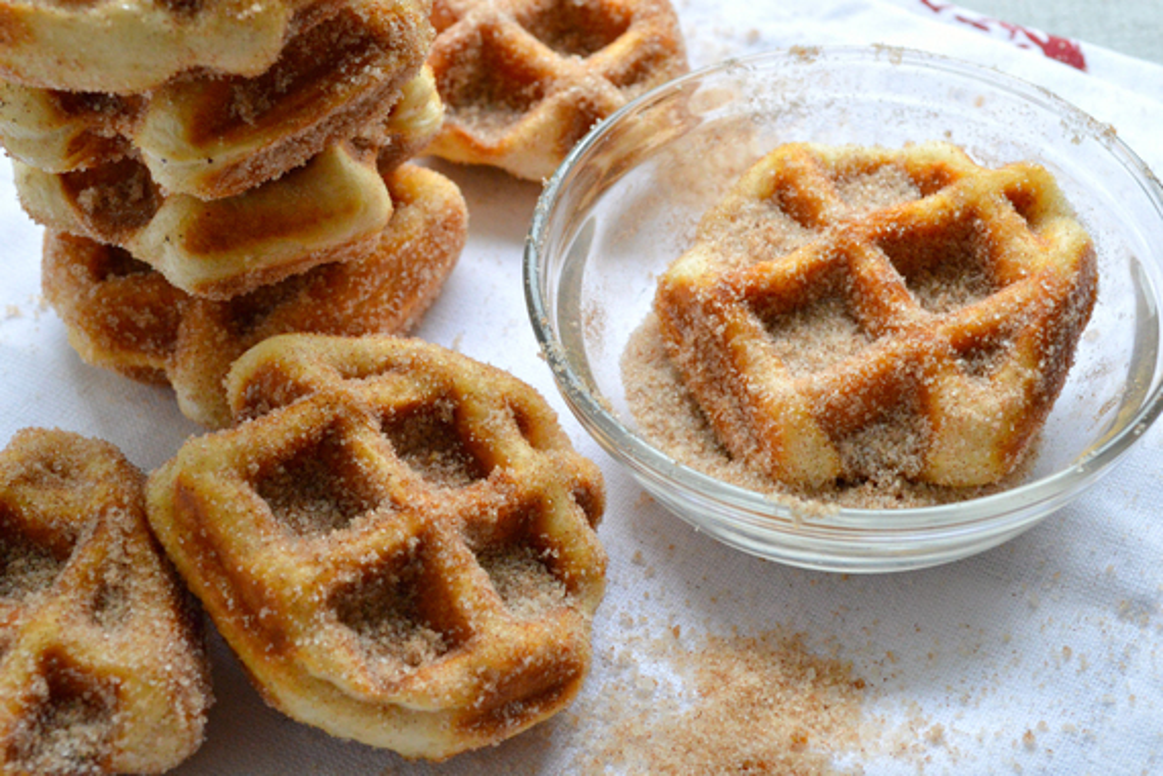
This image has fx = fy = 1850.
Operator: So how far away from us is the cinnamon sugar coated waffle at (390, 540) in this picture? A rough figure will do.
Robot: Close to 12 inches.
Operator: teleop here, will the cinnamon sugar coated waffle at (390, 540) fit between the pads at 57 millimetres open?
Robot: no
